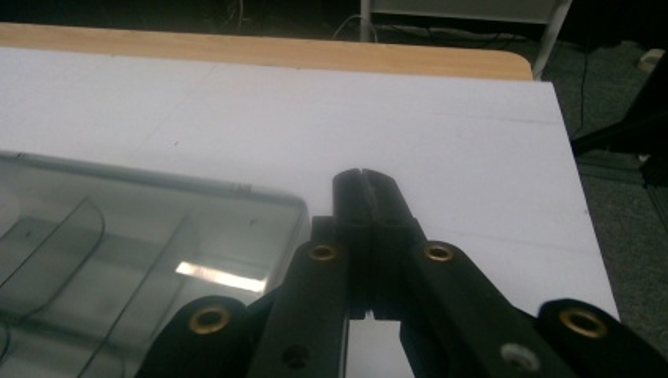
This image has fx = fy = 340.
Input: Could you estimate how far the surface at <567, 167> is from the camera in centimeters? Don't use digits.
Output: Twenty-one centimetres
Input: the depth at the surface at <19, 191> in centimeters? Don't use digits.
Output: Twenty-two centimetres
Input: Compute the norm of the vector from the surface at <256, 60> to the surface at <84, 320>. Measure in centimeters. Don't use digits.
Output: Twenty-eight centimetres
